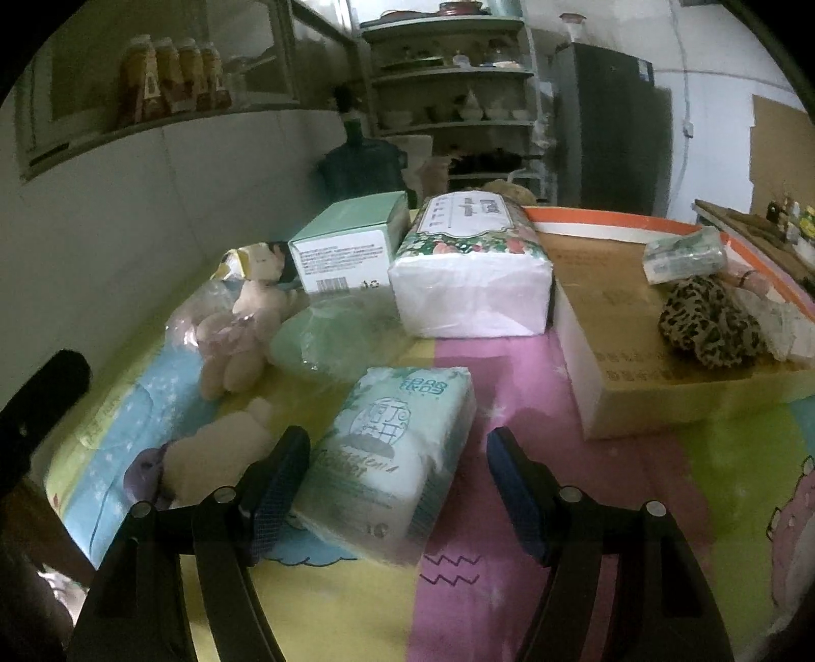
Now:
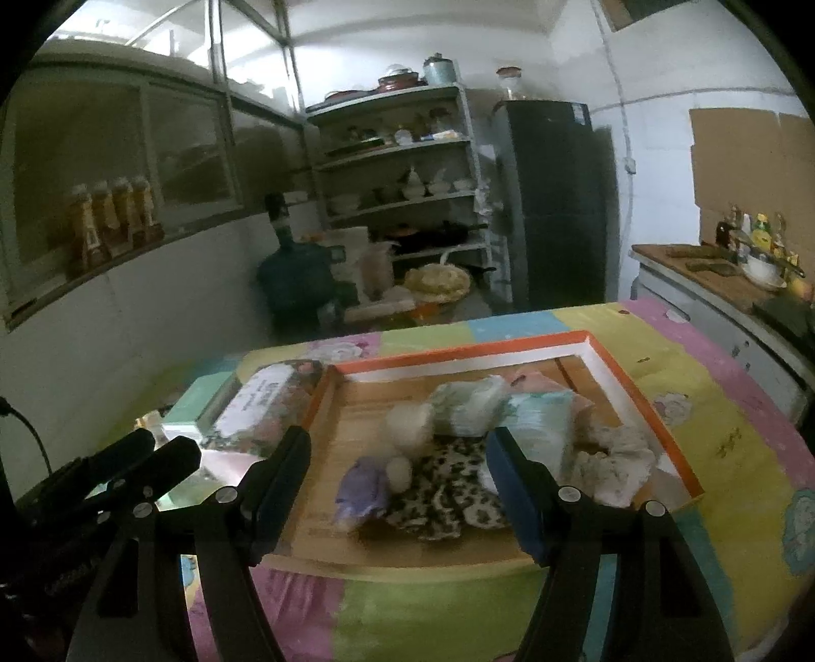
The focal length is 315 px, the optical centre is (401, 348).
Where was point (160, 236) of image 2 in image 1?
[226, 104]
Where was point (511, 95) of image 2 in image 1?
[574, 40]
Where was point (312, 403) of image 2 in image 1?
hidden
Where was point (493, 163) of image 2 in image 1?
[551, 100]
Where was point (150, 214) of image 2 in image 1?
[217, 79]
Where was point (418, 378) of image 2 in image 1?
[606, 240]
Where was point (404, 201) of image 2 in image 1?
[459, 122]
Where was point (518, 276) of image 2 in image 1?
hidden
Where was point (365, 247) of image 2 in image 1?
[428, 157]
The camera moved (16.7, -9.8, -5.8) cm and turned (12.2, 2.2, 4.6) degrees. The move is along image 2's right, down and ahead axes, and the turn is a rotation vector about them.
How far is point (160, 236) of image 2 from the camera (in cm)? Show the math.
In image 1: (226, 104)
Lens distortion: too large to triangulate
Depth: about 54.0 cm
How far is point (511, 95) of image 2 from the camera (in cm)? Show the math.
In image 1: (574, 40)
Lens distortion: too large to triangulate
Depth: about 142.4 cm
